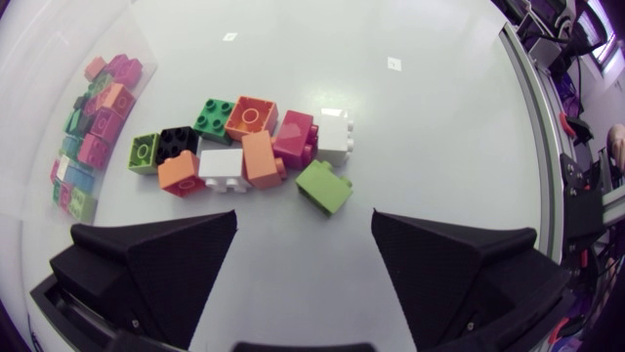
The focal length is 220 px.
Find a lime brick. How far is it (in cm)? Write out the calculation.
Pixel: (324, 186)
Edge pixels: (304, 168), (344, 203)
Span in pixels = sqrt((344 - 304)**2 + (203 - 168)**2) = 53 px
Real span ~ 3.2 cm
Depth = focal length * real span / span in pixels = 220 * 3.2 / 53 = 13.3 cm
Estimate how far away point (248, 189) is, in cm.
16.6
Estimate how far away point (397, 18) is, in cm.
24.1
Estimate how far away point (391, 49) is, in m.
0.216
